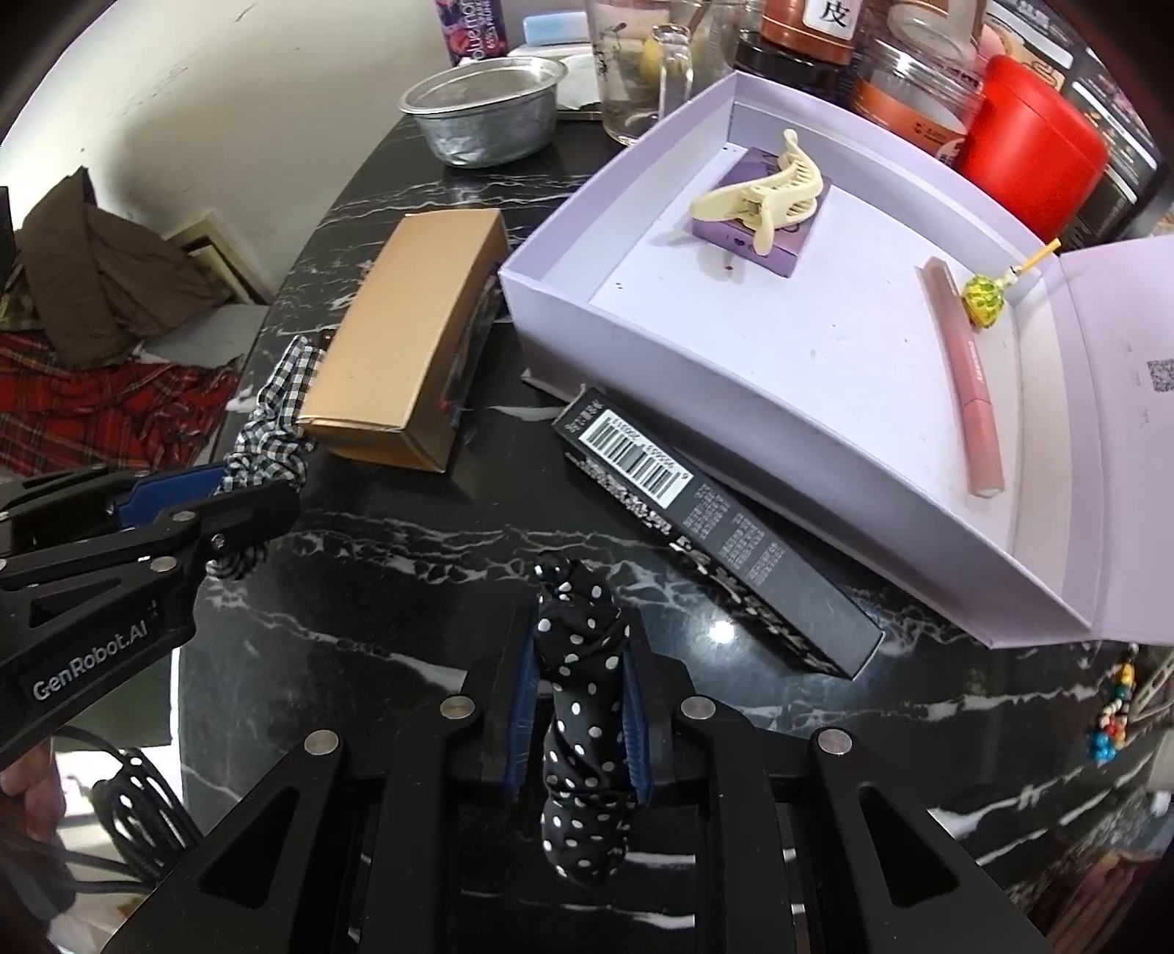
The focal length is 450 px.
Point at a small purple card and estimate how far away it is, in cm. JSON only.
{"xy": [731, 236], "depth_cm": 16.6}
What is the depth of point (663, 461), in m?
0.12
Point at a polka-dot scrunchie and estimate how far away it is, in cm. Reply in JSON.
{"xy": [580, 634], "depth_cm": 10.5}
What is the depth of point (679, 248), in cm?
17.5
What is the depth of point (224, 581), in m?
0.15
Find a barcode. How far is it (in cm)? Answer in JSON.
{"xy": [613, 439], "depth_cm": 12.8}
